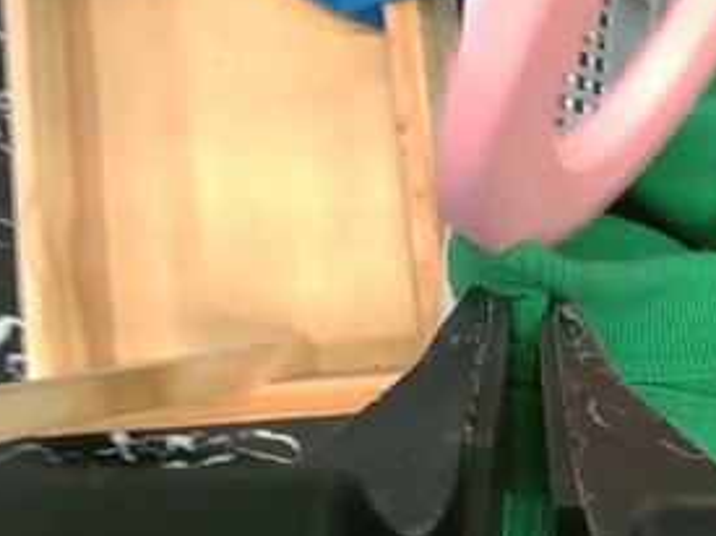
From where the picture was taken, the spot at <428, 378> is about 10.7 cm away.
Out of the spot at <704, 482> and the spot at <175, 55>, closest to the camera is the spot at <704, 482>.
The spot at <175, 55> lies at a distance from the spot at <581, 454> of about 51.7 cm.
